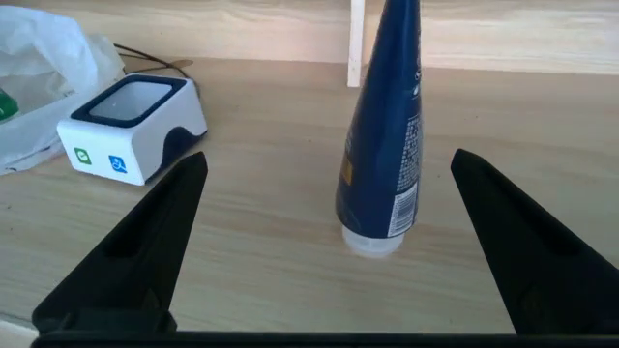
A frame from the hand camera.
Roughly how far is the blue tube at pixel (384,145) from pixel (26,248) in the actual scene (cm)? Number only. 29.5
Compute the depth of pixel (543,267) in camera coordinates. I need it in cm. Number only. 7.8
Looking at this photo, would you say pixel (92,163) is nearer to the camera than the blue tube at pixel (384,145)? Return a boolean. False
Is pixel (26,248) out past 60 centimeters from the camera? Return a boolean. False
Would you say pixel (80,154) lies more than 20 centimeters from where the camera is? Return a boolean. True
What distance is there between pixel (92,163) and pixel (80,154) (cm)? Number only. 1.4
